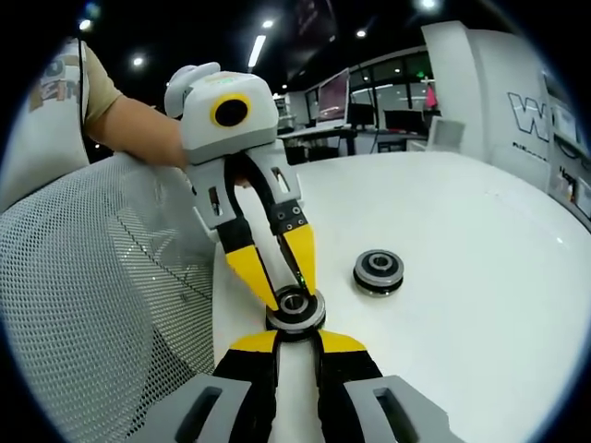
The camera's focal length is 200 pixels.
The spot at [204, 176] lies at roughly 12.7 centimeters from the camera.
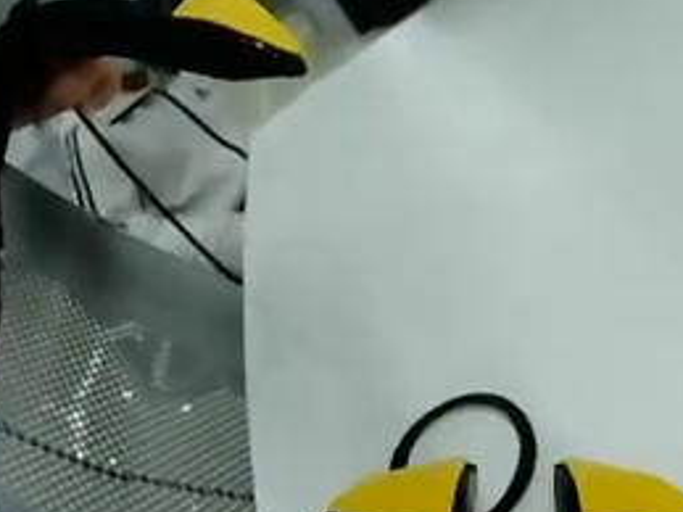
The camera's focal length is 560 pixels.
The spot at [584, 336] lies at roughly 15.0 centimeters from the camera.
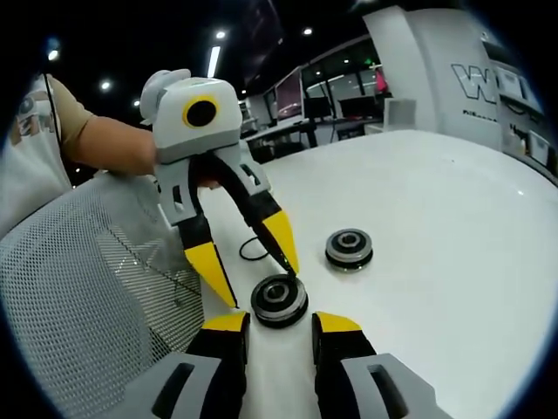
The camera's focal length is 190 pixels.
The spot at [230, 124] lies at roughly 13.5 centimeters from the camera.
